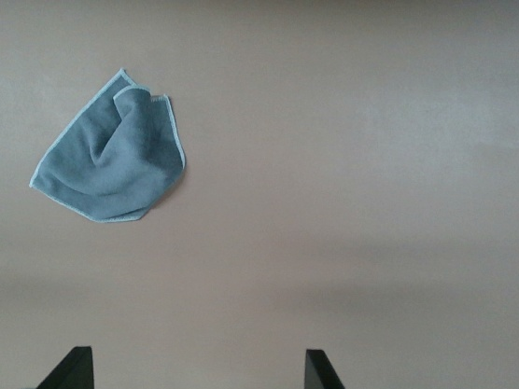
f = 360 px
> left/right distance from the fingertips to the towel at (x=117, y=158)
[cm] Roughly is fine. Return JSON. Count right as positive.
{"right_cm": -15}
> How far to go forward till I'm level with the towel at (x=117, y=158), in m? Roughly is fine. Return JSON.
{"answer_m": 0.38}
